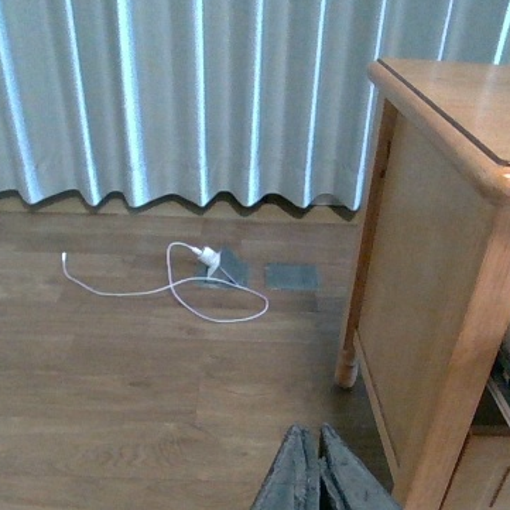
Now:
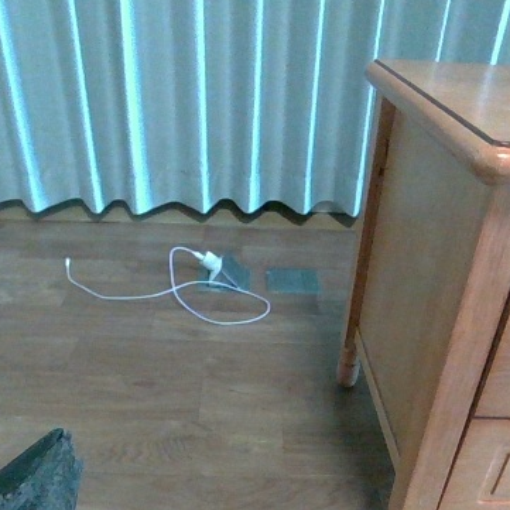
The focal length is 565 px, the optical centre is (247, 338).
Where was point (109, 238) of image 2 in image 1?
[106, 231]
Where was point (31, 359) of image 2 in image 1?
[27, 358]
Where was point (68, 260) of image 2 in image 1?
[64, 254]
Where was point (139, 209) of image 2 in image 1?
[136, 202]
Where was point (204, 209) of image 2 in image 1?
[202, 202]
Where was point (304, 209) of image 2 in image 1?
[303, 203]
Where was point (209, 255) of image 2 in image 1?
[207, 250]
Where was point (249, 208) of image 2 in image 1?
[248, 201]
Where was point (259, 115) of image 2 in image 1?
[258, 106]
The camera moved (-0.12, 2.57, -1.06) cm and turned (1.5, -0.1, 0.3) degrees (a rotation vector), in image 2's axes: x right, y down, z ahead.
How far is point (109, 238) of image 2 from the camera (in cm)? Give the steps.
In image 1: (106, 231)
Lens distortion: small
Without the rotation = (106, 231) rotated by (-1.5, 0.1, -0.3) degrees = (107, 247)
Disparity in y = 247 - 238 = 9 px, too small to triangulate
Depth ≈ 144.0 cm
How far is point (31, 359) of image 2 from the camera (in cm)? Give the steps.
In image 1: (27, 358)
Lens distortion: small
Without the rotation = (27, 358) rotated by (-1.5, 0.1, -0.3) degrees = (28, 374)
Disparity in y = 374 - 359 = 15 px
Pixels from centre = 374 - 338 = 36 px
Depth = (focal length · move down - pixels from centre · move ahead) / disparity = (565 · 2.57 - 36 · (-1.06)) / 15 = (1452.05 - (-38.16)) / 15 = 1490.21 / 15 = 99.3 cm
